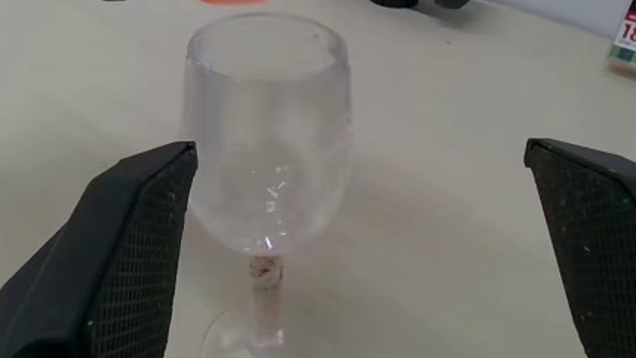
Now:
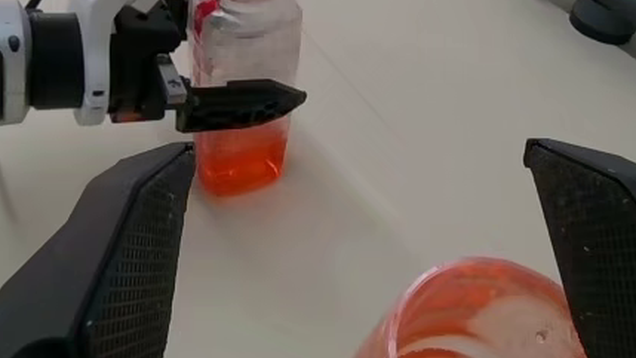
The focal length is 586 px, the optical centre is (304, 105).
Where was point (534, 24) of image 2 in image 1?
[341, 5]
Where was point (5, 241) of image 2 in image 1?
out of view
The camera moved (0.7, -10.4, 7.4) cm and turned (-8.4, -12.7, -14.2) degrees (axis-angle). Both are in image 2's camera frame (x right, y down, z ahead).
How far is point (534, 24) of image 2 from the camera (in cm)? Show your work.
In image 1: (341, 5)
Lens distortion: small
Corrected for the turn = (341, 5) rotated by (8.4, 12.7, 14.2) degrees = (515, -62)
Disparity in y = -62 − 24 = -86 px
Pixels from centre = -62 − 105 = -167 px
Depth = (focal length × move down − pixels from centre × move ahead) ÷ disparity = (586 × (-10.4) − (-167) × 7.4) ÷ (-86) = (-6094.4 − (-1235.8)) ÷ (-86) = -4858.6 ÷ (-86) = 56.5 cm
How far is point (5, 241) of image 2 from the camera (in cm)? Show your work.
In image 1: out of view, so can't triangulate
Depth by eye ≈ 32.5 cm
